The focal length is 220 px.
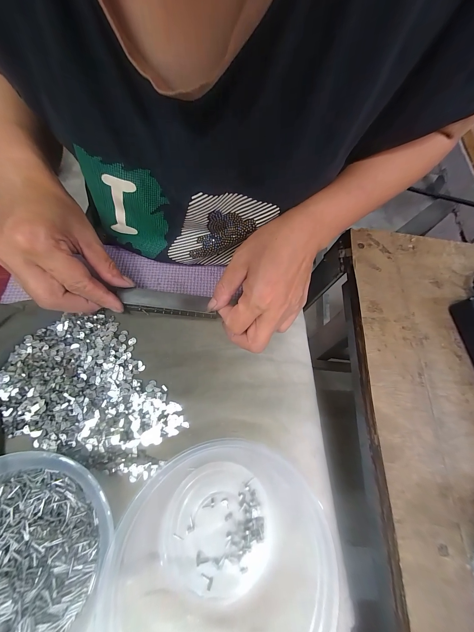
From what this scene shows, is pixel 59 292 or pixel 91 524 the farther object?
pixel 59 292

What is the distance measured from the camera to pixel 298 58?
0.119 meters

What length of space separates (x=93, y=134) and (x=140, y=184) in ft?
0.132

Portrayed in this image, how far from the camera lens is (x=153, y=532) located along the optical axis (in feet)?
0.553

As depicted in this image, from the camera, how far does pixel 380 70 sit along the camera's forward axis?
125 mm

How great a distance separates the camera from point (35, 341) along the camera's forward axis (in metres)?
0.200

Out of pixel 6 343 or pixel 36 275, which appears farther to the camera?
pixel 6 343

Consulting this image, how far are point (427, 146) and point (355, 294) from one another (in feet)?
0.486

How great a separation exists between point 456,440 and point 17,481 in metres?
0.341

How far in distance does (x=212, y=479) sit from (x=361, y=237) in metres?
0.297

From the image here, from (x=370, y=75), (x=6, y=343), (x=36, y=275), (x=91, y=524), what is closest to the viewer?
(x=370, y=75)

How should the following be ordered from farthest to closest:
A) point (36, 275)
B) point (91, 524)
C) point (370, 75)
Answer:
point (36, 275), point (91, 524), point (370, 75)

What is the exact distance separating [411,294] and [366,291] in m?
0.051

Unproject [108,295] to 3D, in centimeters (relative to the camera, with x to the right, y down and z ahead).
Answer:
(-11.6, -1.9, 19.9)

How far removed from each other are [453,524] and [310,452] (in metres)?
0.108

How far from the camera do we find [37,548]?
0.144 metres

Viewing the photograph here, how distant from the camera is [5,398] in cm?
18.2

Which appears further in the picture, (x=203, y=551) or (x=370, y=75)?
(x=203, y=551)

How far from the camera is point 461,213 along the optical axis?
0.431 metres

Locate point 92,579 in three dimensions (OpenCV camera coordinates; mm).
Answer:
(-89, 163, 137)

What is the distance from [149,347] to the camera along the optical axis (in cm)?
21.7

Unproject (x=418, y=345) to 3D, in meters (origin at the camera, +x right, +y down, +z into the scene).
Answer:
(0.178, 0.029, 0.218)

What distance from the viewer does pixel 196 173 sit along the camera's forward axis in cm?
17.4
